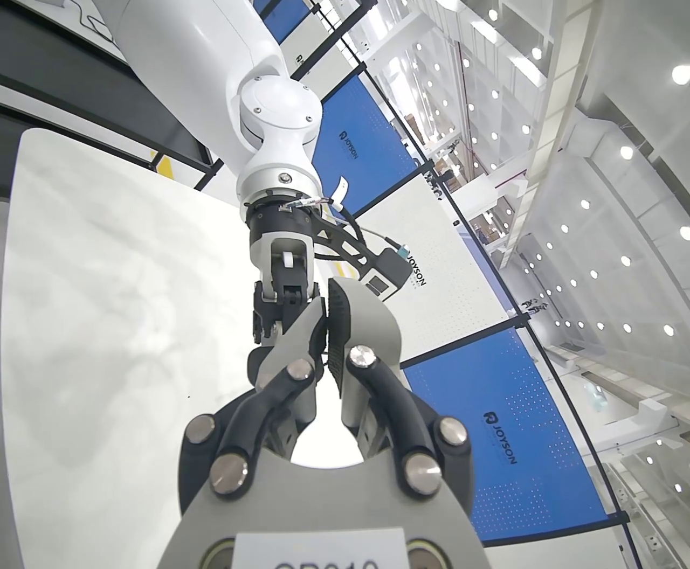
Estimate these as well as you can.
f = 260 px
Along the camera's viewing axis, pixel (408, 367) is 155.3cm out.
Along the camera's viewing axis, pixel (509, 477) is 142.2cm out.
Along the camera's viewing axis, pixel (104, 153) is 34.7cm out.
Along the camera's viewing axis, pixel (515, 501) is 148.6cm out.
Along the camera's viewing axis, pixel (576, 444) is 129.6cm out.
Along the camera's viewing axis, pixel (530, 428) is 135.9cm out.
